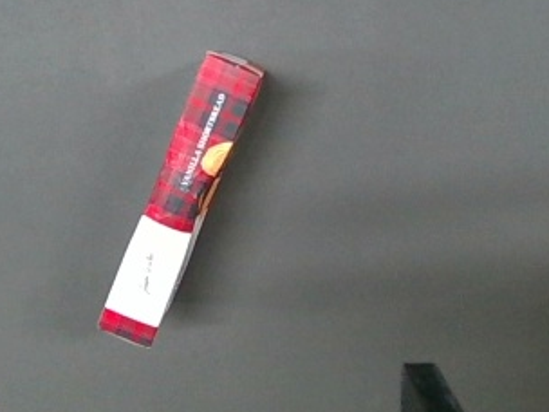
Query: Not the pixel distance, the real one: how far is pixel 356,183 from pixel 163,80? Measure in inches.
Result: 6.9 inches
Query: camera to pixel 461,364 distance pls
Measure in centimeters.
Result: 61.3 centimeters
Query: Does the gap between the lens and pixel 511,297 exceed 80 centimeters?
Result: no
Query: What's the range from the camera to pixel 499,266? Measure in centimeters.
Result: 58.7 centimeters
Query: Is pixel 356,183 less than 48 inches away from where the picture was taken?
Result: yes
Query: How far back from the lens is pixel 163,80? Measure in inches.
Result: 21.6 inches
